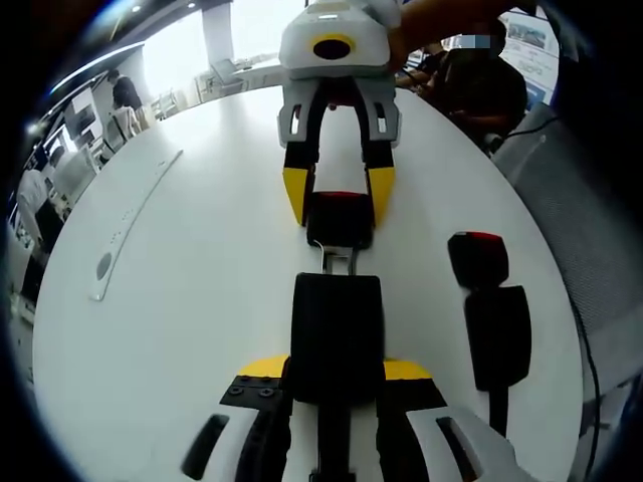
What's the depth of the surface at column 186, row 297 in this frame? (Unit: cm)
14.7
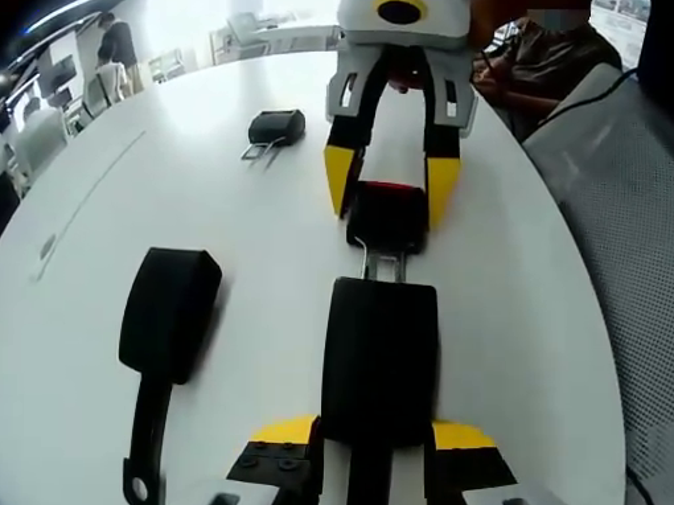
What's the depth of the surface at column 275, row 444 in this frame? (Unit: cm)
7.5
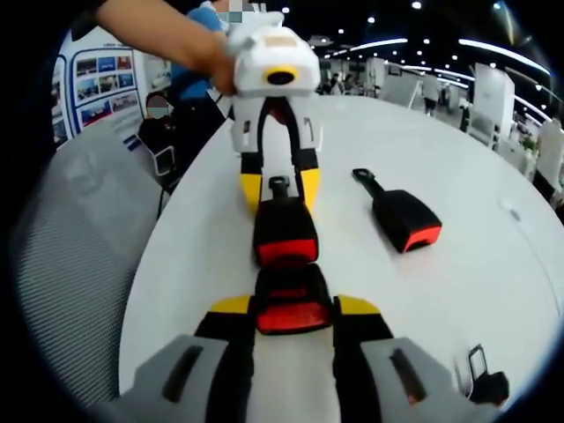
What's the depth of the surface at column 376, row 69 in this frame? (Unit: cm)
403.7
